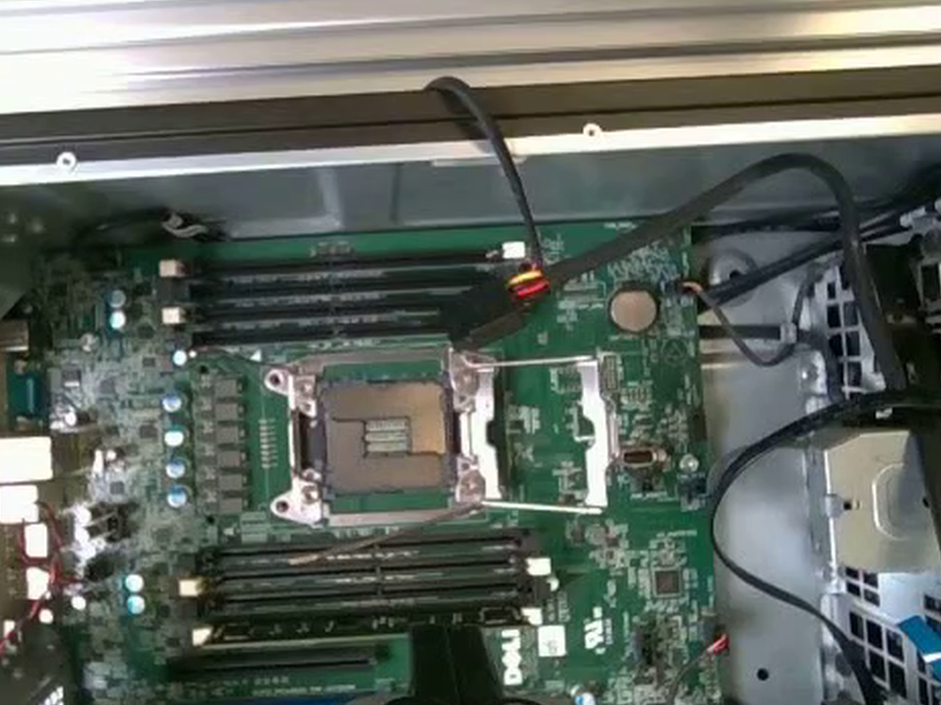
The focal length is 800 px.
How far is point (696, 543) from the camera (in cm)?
35.9
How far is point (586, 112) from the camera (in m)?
0.212
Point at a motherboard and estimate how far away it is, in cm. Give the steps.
Location: (303, 480)
Edges: (54, 499), (704, 476)
Apparent size = √((704 - 54)² + (499 - 476)²) = 650 px
Physical size ≈ 28.8 cm
Distance from the camera = focal length × physical size / apparent size = 800 × 28.8 / 650 = 35.4 cm
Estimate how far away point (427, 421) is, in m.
0.357
